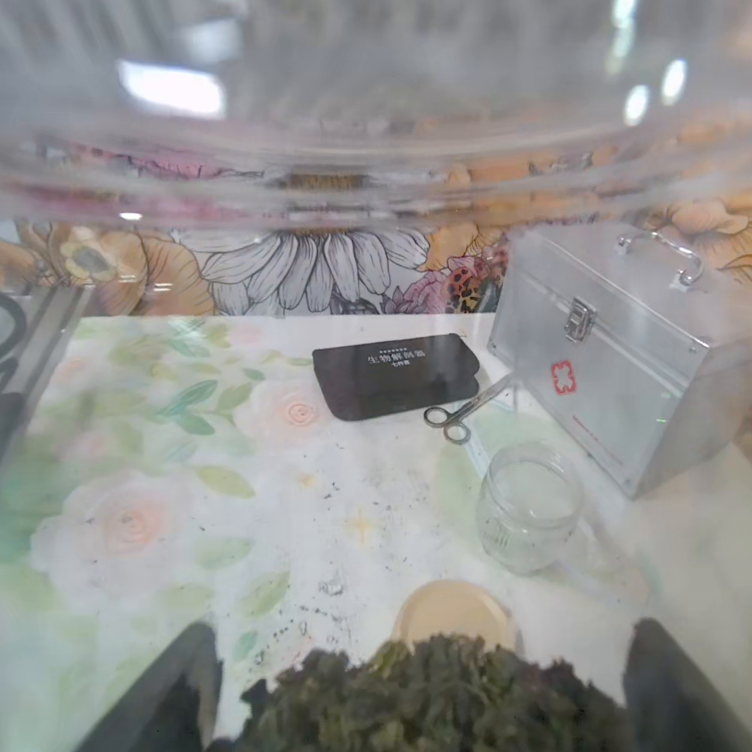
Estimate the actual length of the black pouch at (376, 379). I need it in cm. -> 18.2
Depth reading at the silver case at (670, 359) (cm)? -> 44.8
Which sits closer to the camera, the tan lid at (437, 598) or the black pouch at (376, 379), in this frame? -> tan lid
